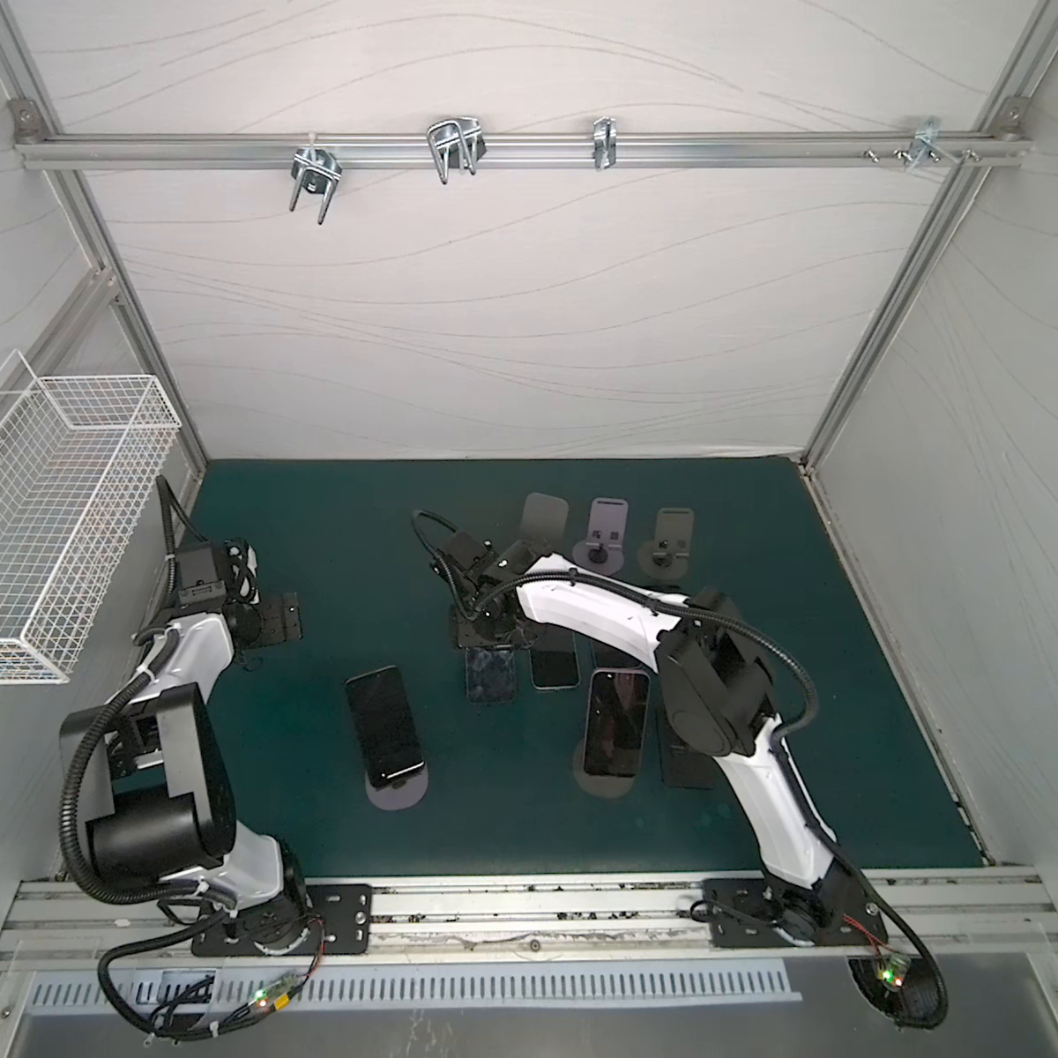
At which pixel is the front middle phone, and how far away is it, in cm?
(615, 747), 79.6 cm
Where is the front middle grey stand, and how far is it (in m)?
(598, 785), 0.855 m
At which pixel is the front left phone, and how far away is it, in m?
(391, 742), 0.788 m
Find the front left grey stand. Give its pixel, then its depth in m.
(412, 790), 0.849 m
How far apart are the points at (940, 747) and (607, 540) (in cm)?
56.5
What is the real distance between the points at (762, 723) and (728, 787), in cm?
8.9
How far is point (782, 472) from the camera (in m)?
1.252
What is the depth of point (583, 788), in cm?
85.1
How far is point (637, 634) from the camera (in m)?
0.589
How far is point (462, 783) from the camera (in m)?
0.854
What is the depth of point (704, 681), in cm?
55.7
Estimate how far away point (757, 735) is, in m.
0.588
